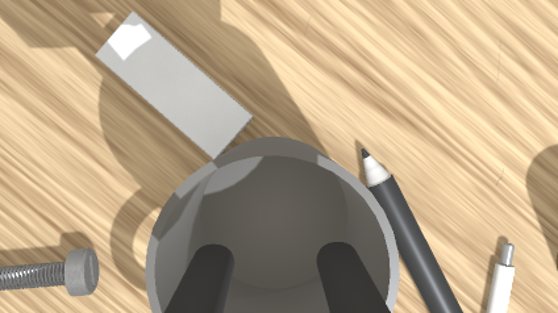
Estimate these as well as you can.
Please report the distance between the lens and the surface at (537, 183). approximately 10.6 inches
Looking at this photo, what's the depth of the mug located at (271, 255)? approximately 10.5 inches
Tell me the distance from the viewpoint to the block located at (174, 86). approximately 9.9 inches
